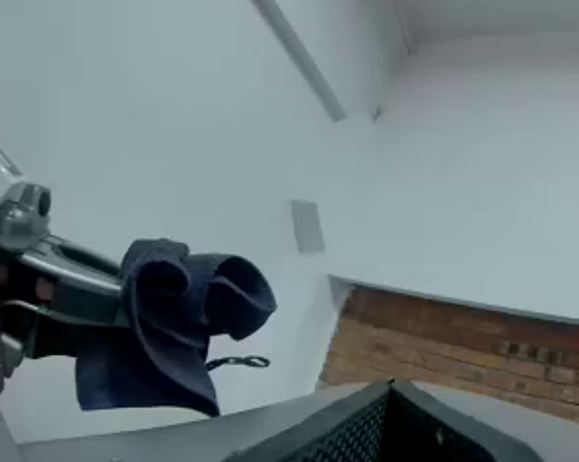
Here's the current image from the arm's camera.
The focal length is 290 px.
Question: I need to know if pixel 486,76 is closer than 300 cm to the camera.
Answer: yep

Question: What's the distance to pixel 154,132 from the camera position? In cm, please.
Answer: Estimated at 90.5 cm.

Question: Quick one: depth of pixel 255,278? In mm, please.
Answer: Looks like 213 mm.

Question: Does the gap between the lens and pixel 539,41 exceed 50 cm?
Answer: yep

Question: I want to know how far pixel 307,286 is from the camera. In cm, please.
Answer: Depth: 118.2 cm.

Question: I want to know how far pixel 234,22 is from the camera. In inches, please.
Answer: Roughly 40.4 in from the viewpoint.

